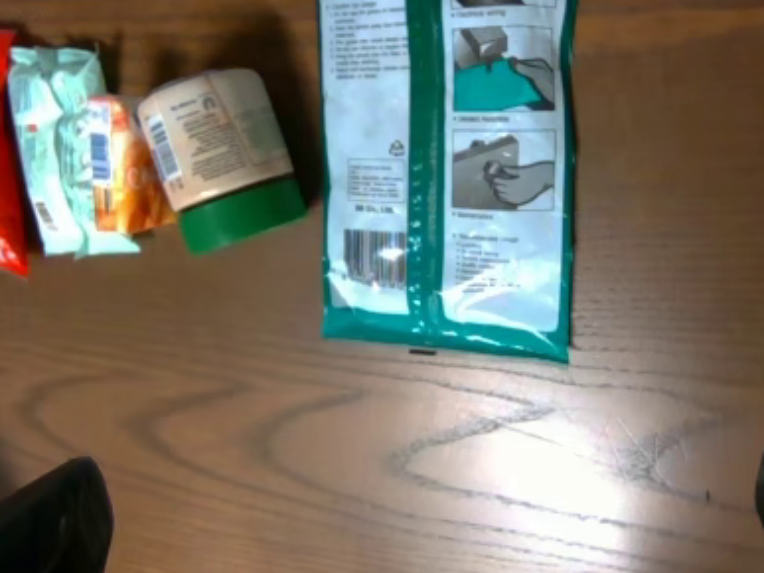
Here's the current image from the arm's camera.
- how much to move the arm left or right and up or down so it lines up with the pale green packet seen at (x=56, y=76)
Measure in inches.
- Left 8.5 in, up 0.6 in.
